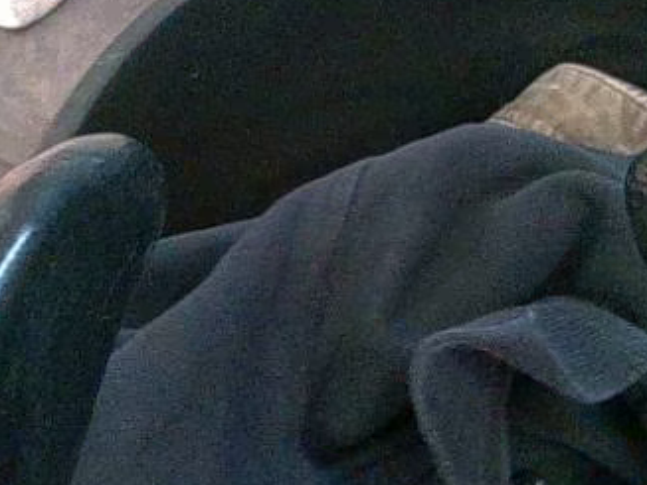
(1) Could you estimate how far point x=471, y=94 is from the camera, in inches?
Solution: I'd estimate 13.6 in.
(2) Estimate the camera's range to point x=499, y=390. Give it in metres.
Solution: Depth: 0.139 m.
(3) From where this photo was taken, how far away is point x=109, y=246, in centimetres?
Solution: Roughly 8.5 cm from the viewpoint.
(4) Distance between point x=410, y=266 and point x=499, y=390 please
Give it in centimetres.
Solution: Close to 3.3 cm.
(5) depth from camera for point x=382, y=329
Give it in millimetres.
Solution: Approximately 153 mm.
